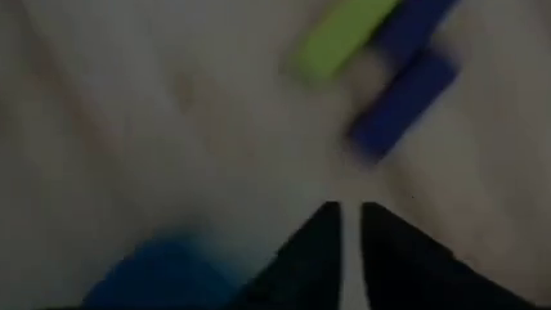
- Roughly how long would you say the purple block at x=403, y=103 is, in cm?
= 7.2
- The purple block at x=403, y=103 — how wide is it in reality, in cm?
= 2.4
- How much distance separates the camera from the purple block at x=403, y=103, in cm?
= 22.7
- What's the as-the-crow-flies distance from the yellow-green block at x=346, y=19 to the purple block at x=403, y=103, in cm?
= 5.4
